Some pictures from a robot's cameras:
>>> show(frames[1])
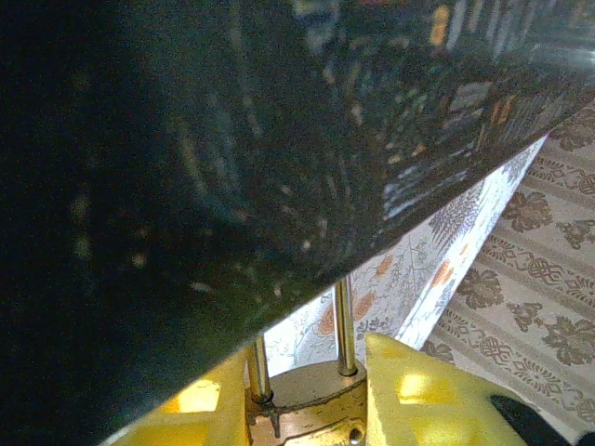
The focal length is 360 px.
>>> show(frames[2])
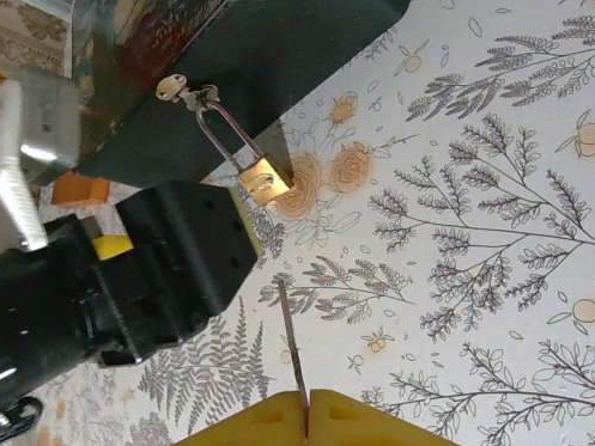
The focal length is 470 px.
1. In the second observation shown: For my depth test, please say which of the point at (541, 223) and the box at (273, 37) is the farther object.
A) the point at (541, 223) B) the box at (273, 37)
B
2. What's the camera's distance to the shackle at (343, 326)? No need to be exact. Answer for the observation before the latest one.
3 in.
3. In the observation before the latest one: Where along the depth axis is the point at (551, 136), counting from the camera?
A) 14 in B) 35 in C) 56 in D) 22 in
D
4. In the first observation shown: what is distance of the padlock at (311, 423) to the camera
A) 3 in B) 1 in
A
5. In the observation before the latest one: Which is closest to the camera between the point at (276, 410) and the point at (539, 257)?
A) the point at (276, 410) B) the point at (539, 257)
A
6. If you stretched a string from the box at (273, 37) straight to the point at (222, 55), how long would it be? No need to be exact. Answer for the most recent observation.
1 in.
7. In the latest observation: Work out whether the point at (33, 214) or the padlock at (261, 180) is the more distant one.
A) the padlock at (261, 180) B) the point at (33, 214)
A
